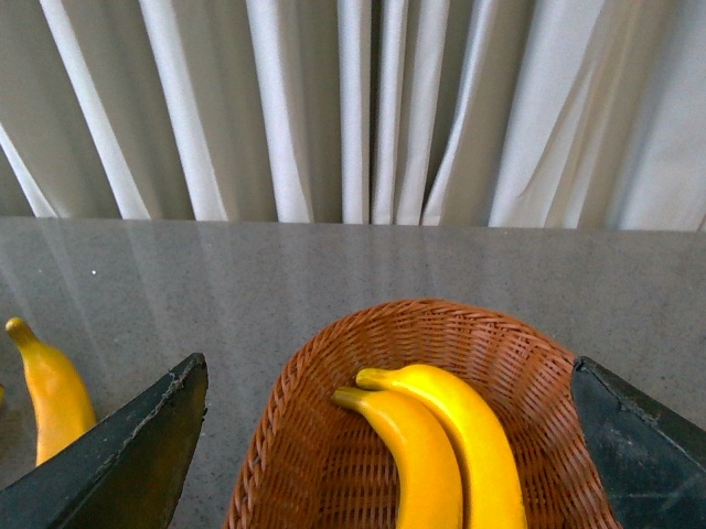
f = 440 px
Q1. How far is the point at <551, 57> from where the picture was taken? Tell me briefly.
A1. 48.9 cm, roughly.

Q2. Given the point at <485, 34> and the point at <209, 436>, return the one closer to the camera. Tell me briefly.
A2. The point at <209, 436> is in front.

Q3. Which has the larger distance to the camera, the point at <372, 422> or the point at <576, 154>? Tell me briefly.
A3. It's the point at <576, 154>.

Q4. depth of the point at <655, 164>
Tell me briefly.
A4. 56.6 cm from the camera.

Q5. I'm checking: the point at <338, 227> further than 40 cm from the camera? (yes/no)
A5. yes

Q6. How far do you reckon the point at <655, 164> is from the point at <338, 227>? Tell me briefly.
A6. About 43.2 cm apart.

